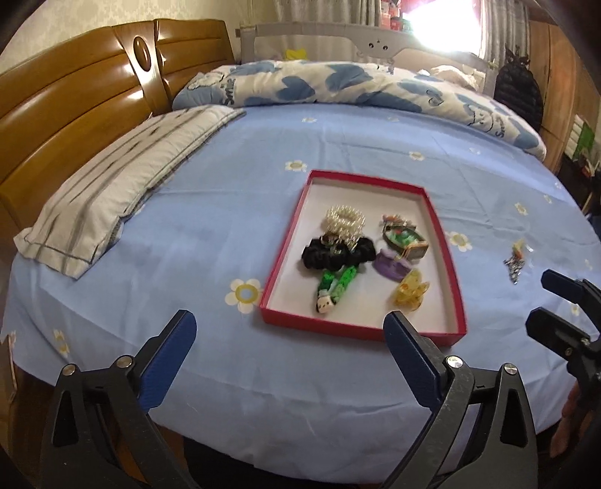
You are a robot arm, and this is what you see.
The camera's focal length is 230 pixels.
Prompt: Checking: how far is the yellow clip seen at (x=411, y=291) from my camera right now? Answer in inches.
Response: It's about 8.6 inches away.

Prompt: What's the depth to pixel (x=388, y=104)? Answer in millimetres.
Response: Estimated at 749 millimetres.

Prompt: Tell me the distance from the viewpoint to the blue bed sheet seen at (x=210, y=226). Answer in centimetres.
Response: Around 33.8 centimetres.

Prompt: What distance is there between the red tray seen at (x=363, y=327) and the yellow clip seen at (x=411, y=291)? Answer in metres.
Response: Around 0.074 metres, point to point.

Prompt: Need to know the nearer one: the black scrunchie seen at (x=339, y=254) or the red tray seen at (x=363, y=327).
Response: That would be the red tray.

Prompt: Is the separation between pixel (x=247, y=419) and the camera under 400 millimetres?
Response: Yes.

